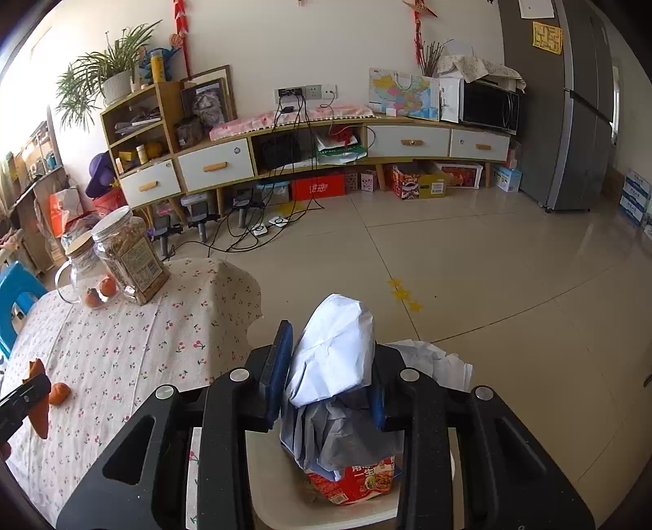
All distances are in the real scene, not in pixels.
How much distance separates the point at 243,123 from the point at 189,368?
1.13 m

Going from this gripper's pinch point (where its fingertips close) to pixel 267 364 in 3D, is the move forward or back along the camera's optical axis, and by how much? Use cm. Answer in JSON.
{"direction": "back", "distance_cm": 4.7}

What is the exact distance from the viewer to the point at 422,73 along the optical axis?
106.8cm

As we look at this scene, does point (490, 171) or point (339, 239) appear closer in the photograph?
point (339, 239)

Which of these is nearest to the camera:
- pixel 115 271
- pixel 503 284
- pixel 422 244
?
pixel 115 271

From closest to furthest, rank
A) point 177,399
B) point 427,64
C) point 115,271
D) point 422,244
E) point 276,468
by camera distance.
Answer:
point 177,399 < point 276,468 < point 115,271 < point 422,244 < point 427,64

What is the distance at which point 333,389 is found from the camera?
0.232 feet

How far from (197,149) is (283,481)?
4.120 feet

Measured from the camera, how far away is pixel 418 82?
1076 millimetres

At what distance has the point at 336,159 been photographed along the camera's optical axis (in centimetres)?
111.7

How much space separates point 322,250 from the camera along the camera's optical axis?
3.118ft

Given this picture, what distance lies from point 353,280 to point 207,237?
28.88 inches

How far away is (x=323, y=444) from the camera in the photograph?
74 mm

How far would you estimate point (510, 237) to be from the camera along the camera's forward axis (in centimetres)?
91.9

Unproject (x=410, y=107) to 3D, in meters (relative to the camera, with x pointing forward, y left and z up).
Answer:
(1.148, -0.474, 0.887)

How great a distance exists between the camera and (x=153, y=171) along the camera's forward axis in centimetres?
98.0

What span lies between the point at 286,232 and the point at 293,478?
907mm

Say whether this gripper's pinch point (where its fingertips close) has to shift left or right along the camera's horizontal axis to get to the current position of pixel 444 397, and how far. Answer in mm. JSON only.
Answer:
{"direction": "right", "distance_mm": 35}

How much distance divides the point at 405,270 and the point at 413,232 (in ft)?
0.83

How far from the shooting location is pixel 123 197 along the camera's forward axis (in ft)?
3.54

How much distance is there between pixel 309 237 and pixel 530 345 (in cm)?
89.8

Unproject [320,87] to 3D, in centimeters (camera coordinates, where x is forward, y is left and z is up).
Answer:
(112.4, 3.1, 97.8)

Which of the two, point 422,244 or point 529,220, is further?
point 529,220

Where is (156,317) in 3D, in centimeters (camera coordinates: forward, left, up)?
(31.8, 26.1, -7.9)

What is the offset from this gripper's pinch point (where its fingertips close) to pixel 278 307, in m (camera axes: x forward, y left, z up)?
(0.619, 0.144, -0.087)

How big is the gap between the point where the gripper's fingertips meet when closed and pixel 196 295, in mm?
312

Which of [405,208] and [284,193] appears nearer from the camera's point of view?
[405,208]
